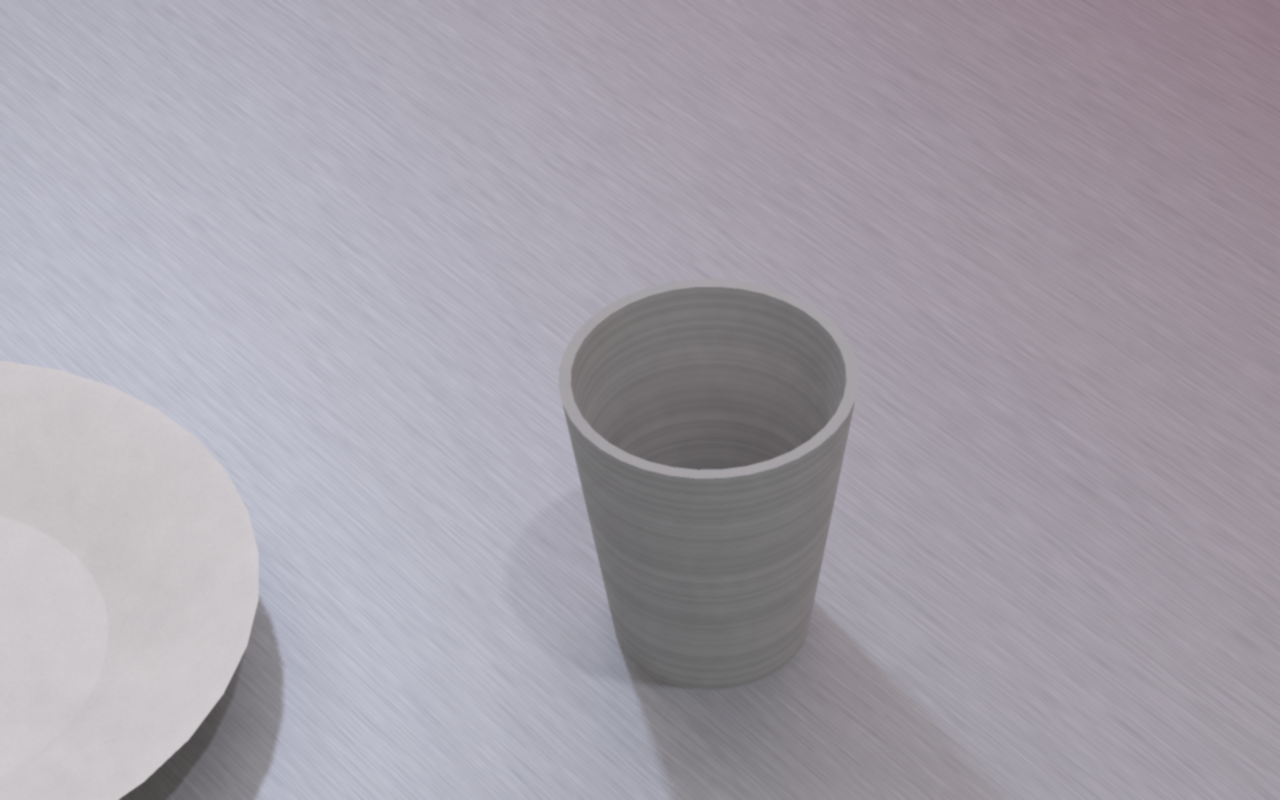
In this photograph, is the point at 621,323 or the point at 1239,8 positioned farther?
the point at 1239,8

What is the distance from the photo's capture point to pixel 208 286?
958mm

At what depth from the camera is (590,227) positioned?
0.97m

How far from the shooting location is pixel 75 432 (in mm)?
888

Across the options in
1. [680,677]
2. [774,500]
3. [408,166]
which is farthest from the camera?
[408,166]

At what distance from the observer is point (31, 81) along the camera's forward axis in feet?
3.40

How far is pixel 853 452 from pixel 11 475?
23.0 centimetres

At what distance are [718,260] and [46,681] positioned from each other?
0.24 m

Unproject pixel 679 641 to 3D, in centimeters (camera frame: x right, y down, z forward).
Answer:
(1.0, 6.1, 82.0)

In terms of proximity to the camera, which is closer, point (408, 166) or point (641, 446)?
point (641, 446)

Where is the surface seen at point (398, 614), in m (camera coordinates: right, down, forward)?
(-0.063, 0.056, 0.856)

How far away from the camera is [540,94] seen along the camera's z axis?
3.360 ft

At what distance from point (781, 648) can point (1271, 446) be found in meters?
0.16

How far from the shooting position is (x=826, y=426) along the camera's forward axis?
2.562 feet

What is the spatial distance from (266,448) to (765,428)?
0.15 metres

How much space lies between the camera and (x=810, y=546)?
0.81 metres

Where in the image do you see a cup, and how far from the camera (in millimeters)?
[709, 535], 785 millimeters

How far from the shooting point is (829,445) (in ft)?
2.56
